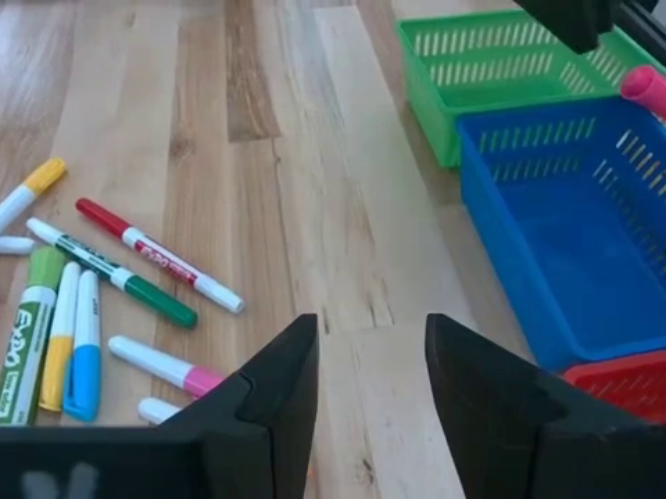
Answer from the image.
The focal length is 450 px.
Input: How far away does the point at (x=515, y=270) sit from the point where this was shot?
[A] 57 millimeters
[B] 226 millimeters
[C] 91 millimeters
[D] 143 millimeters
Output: B
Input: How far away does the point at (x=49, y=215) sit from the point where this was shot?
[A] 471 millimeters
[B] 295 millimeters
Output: B
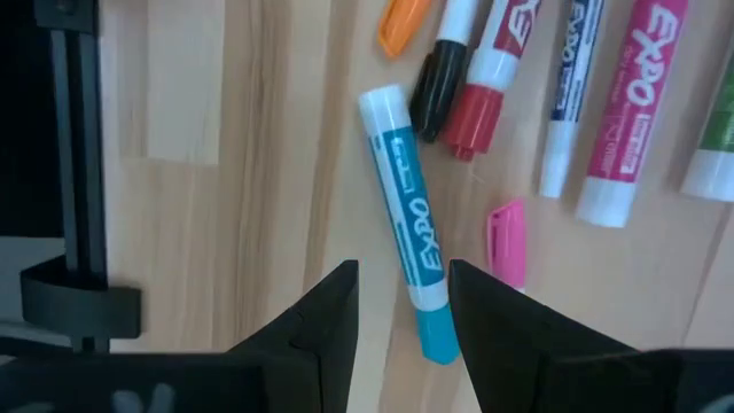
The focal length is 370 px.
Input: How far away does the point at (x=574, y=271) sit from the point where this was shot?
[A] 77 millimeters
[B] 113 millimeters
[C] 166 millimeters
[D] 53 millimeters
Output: C
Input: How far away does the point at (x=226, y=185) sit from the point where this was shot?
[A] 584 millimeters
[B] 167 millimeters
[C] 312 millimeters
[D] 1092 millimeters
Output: B
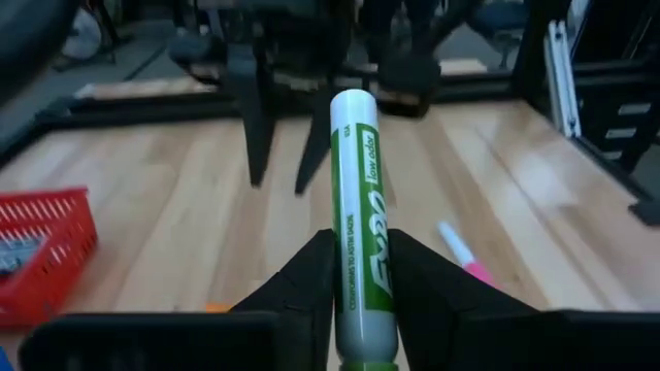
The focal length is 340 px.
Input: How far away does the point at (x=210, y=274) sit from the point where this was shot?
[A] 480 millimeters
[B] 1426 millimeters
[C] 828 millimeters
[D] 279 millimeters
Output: D
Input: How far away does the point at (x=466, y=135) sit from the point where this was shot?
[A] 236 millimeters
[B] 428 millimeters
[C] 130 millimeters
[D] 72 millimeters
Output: B
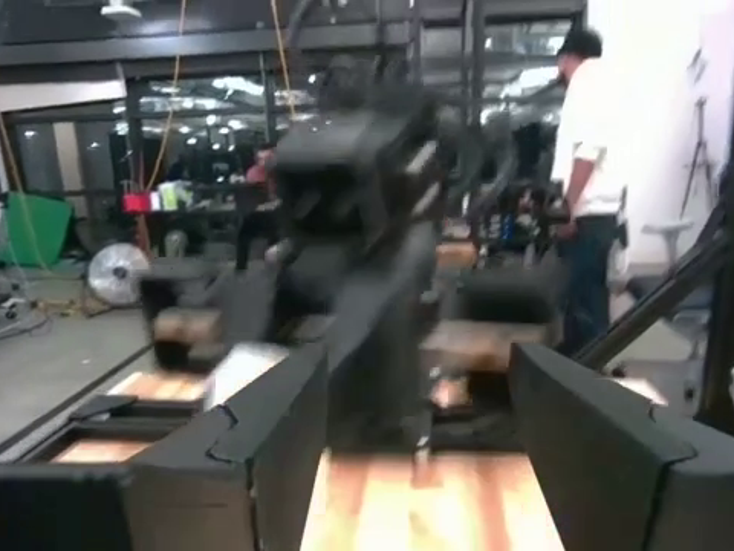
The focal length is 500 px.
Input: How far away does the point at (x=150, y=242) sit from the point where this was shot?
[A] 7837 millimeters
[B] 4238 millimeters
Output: B
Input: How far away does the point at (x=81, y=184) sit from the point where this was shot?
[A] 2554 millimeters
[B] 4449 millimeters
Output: B
